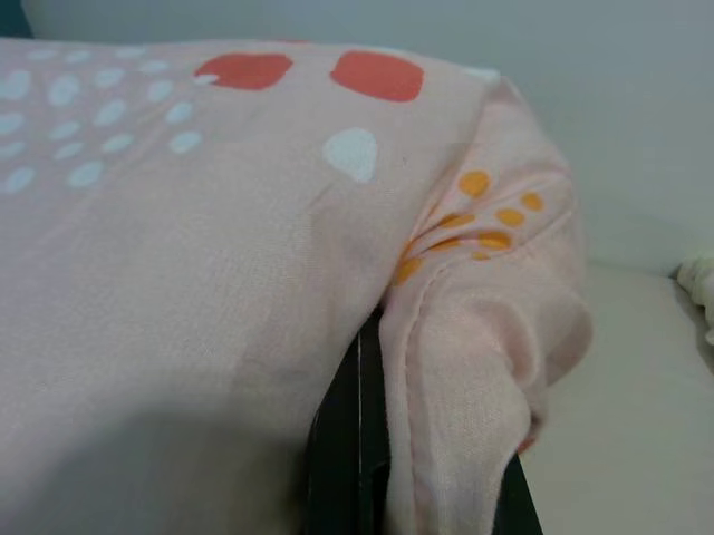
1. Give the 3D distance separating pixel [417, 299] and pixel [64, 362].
6 cm.
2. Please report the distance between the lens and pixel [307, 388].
7 cm.
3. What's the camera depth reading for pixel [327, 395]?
7 cm.
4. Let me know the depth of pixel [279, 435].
7 cm.
